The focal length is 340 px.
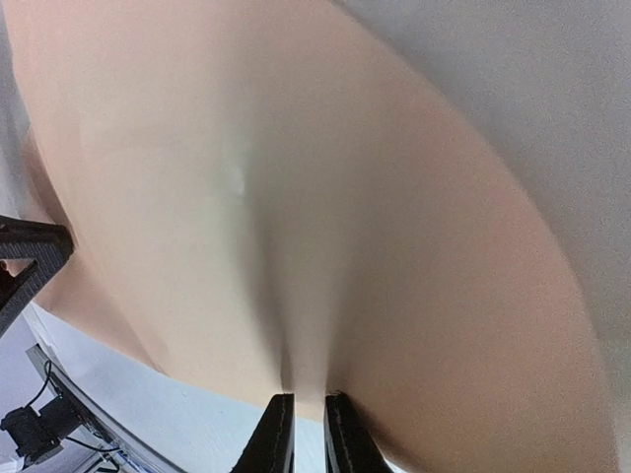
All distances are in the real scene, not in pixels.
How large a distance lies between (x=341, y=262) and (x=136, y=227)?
75 millimetres

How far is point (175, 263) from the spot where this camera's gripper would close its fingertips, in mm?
63

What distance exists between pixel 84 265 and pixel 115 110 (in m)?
0.101

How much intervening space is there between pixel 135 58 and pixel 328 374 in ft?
0.335

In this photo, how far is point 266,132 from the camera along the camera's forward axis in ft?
0.220

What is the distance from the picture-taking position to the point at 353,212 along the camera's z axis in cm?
6.5

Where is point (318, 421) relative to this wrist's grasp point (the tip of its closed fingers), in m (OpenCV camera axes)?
(0.001, 0.010, 0.008)

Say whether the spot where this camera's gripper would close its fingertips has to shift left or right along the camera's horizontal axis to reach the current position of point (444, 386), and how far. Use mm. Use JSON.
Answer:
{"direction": "right", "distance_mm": 30}

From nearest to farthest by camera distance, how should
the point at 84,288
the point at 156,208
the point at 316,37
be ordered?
the point at 316,37
the point at 156,208
the point at 84,288

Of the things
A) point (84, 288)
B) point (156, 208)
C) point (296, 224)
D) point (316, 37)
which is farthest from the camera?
point (84, 288)

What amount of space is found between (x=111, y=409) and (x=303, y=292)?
0.373 metres

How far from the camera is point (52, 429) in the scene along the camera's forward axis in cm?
36.8

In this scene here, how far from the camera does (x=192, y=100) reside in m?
0.072

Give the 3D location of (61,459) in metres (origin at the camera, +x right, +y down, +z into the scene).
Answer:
(-0.556, 0.502, 0.509)

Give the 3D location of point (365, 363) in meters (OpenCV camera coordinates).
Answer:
(0.014, 0.031, 0.080)

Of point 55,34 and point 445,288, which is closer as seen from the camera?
point 445,288

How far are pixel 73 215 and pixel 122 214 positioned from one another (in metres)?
0.054

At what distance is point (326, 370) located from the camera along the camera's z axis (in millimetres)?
88

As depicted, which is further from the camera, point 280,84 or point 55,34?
point 55,34

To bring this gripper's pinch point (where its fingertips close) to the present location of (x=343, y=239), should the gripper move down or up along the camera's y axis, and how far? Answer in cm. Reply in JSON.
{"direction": "up", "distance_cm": 5.1}

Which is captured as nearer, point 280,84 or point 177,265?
point 280,84

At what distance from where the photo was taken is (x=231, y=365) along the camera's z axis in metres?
0.112

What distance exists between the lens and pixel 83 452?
1.813 feet

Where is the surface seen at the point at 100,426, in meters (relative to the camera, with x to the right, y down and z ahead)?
(-0.304, 0.277, 0.379)

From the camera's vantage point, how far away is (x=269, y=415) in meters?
0.079

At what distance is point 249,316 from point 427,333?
0.165 ft

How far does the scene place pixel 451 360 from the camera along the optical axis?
0.220 feet
